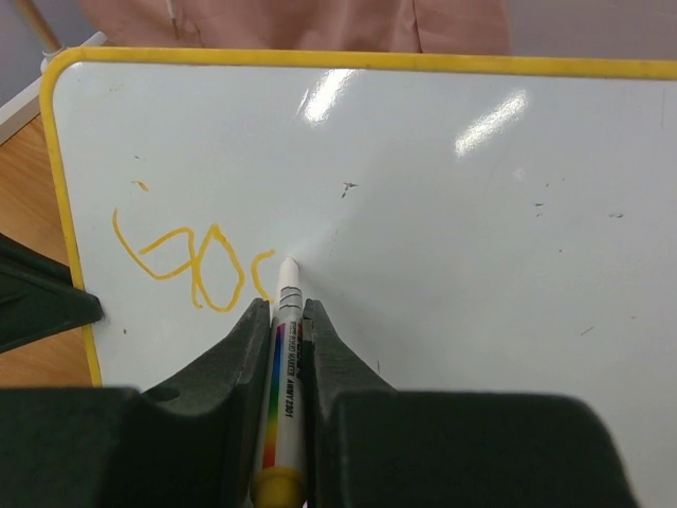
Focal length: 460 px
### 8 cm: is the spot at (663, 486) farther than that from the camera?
Yes.

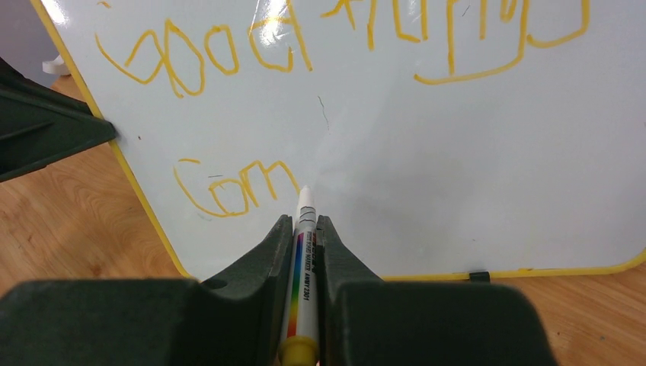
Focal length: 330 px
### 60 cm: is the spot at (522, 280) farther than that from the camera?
No.

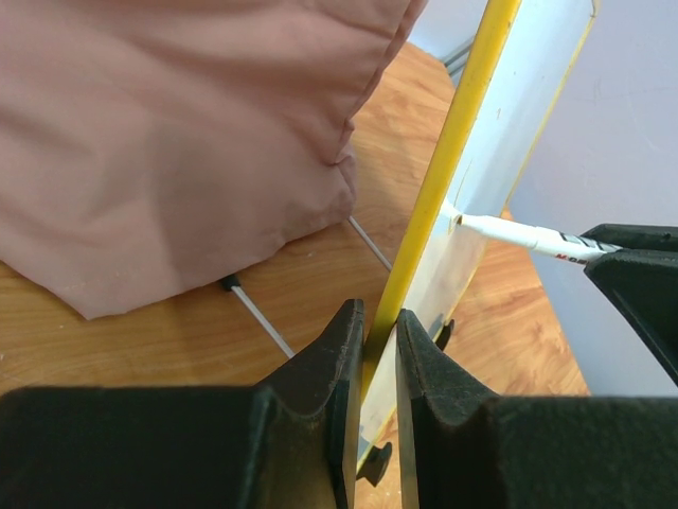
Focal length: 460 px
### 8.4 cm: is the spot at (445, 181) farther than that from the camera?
Yes.

